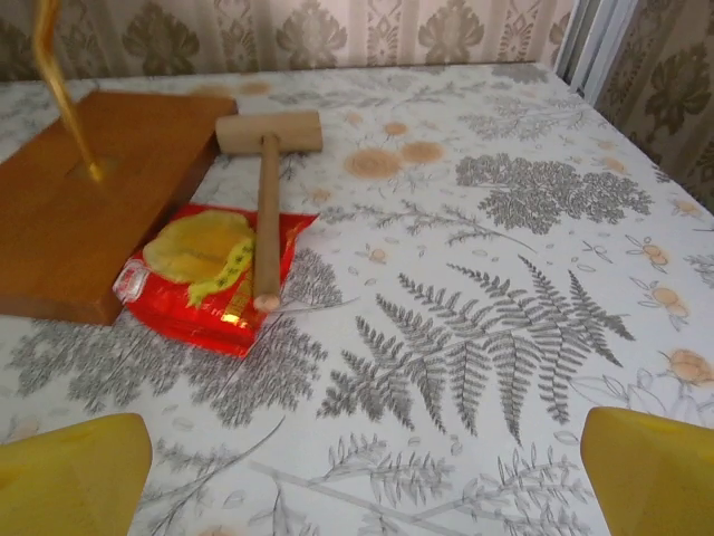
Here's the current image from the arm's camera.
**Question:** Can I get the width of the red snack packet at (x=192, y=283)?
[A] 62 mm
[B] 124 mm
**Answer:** [A]

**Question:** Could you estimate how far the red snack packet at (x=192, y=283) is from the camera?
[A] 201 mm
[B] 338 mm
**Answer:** [A]

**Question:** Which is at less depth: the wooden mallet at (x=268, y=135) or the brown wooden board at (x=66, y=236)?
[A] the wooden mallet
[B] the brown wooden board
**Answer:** [B]

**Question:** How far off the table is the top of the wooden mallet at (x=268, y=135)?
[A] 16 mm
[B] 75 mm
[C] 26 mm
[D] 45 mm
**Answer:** [C]

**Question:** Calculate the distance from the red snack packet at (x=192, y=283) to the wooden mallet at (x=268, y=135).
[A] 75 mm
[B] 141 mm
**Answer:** [B]

